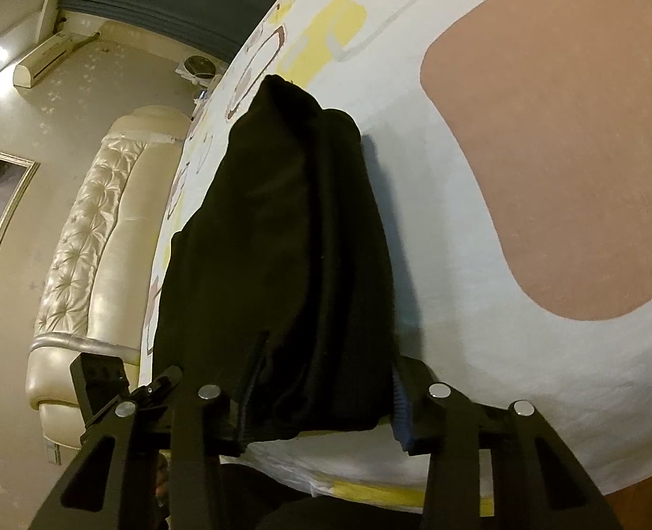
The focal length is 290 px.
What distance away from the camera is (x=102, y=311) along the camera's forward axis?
963 mm

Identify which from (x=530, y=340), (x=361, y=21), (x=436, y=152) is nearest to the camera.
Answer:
(x=530, y=340)

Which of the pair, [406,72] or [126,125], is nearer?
[406,72]

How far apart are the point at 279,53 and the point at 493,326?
1.827 feet

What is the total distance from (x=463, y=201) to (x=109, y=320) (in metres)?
1.32

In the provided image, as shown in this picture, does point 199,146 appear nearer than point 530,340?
No

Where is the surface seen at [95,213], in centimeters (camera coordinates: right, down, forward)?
(-121.4, -27.2, 115.9)

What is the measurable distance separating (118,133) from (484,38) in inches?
81.45

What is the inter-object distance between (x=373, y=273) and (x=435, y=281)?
0.086ft

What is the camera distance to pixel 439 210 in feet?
0.39

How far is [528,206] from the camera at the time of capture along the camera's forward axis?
0.282 feet

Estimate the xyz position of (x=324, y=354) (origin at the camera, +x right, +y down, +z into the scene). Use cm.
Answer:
(0.0, 3.3, 10.3)

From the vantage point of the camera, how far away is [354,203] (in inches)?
4.92

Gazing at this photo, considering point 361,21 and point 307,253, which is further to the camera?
point 361,21

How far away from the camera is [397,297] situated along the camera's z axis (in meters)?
0.13

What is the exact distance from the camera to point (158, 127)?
1518 millimetres

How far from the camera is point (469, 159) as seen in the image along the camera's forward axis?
11.0cm

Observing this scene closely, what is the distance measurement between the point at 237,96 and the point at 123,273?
0.96m

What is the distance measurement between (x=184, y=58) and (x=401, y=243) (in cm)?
350.9

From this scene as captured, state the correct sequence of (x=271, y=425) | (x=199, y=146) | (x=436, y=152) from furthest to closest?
(x=199, y=146) > (x=436, y=152) > (x=271, y=425)

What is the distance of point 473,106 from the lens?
111mm

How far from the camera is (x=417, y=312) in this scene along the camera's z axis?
0.12m

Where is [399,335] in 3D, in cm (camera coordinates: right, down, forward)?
(3.2, 3.1, 12.1)
